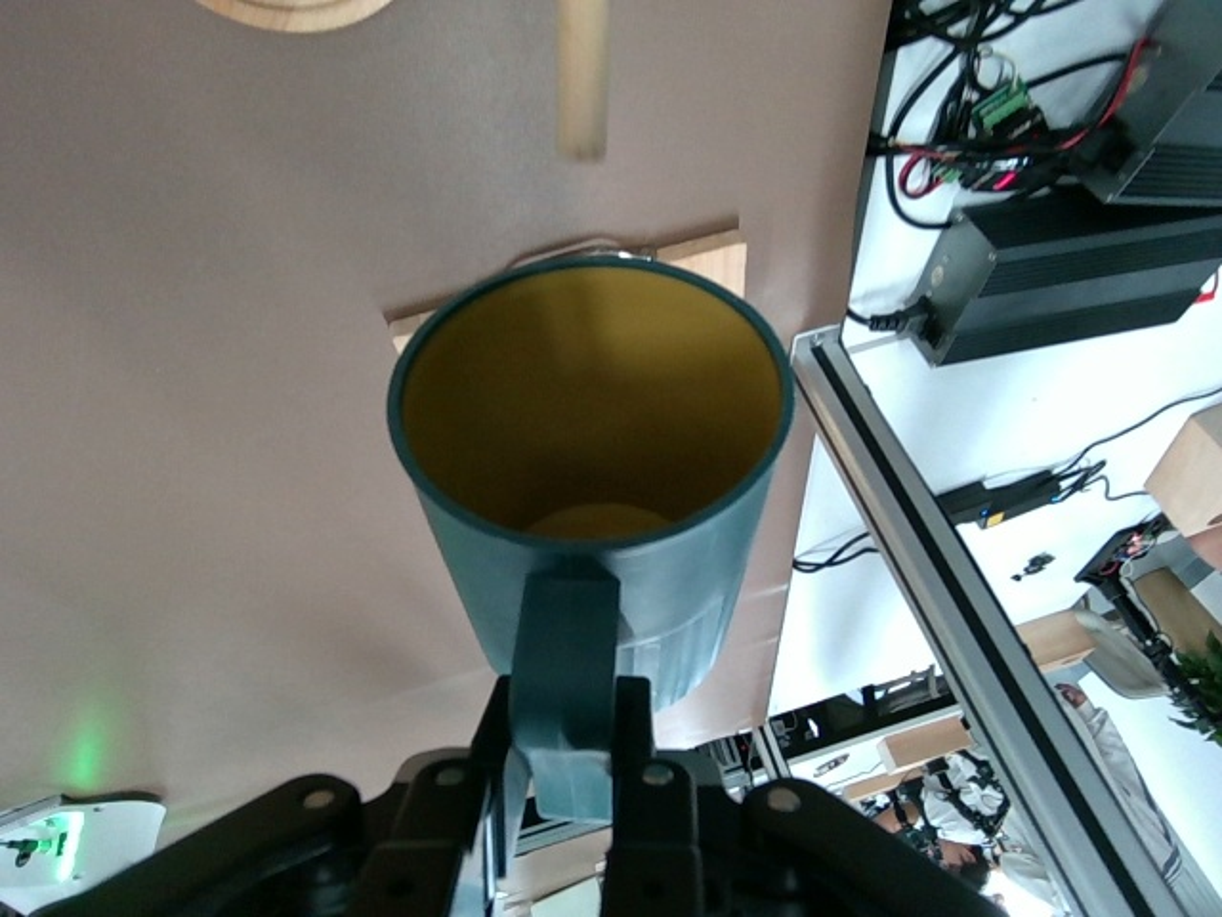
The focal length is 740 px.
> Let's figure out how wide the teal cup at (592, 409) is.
7.0 centimeters
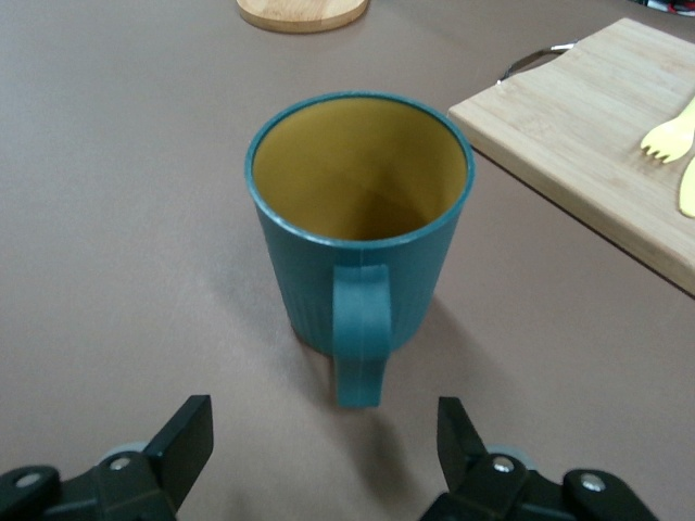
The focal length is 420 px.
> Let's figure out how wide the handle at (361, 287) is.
1.8 centimeters
